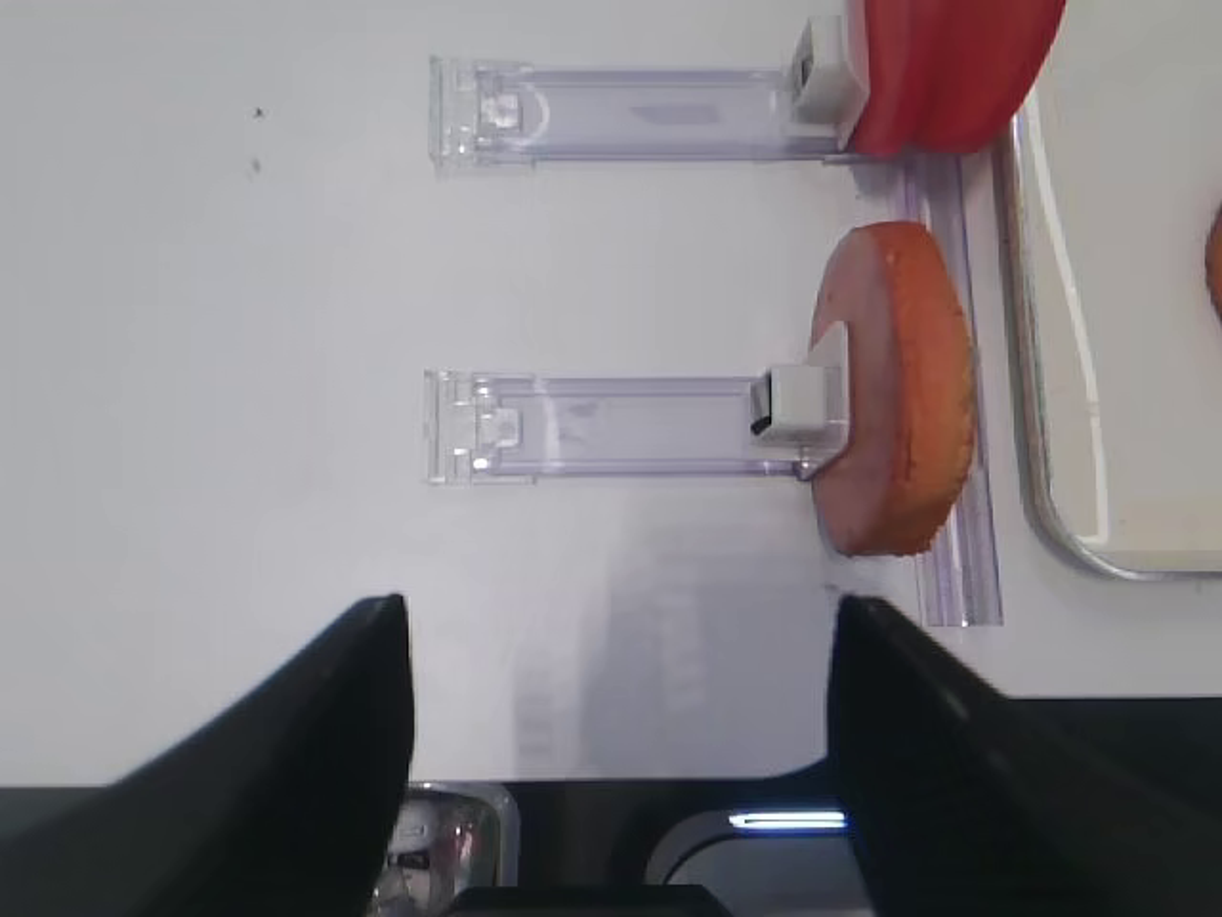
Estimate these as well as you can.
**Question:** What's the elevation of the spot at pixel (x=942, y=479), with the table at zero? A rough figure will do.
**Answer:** 9 cm.

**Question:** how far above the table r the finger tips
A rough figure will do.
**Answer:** 19 cm.

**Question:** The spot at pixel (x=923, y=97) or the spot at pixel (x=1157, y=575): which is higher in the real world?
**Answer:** The spot at pixel (x=923, y=97).

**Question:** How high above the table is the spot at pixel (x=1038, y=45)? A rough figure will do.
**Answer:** 8 cm.

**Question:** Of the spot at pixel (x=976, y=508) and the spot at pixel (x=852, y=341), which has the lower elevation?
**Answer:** The spot at pixel (x=976, y=508).

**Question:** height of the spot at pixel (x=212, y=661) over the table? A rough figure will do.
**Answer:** 0 cm.

